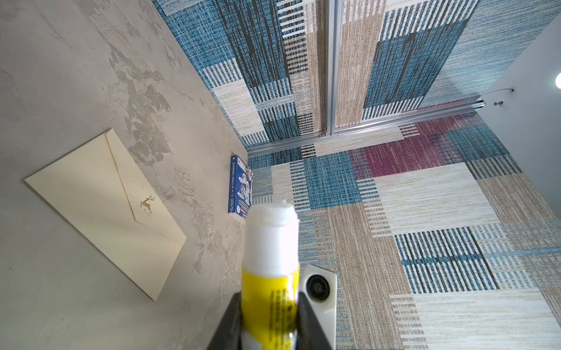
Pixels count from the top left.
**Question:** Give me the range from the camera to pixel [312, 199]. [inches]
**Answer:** 30.8in

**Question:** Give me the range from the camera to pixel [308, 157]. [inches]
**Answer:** 34.1in

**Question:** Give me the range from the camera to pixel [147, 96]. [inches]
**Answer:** 13.7in

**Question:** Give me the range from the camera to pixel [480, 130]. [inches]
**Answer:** 28.3in

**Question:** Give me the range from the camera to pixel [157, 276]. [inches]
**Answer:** 12.1in

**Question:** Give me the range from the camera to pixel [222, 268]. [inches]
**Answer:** 19.8in

